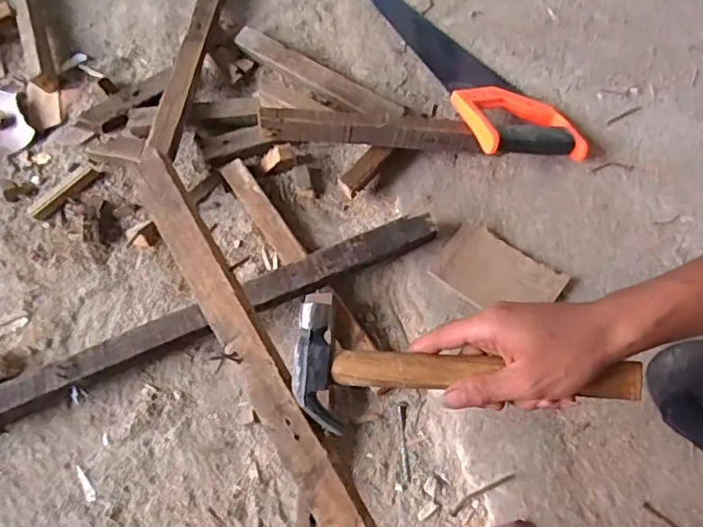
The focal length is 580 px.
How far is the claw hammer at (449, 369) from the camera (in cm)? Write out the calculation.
Edges: (299, 321), (642, 397)
Real size parallel to the image plane ≈ 25.5 cm
Apparent size = √((642 − 299)² + (397 − 321)²) = 351 px
Distance from the camera = focal length × real size / apparent size = 580 × 25.5 / 351 = 42.1 cm
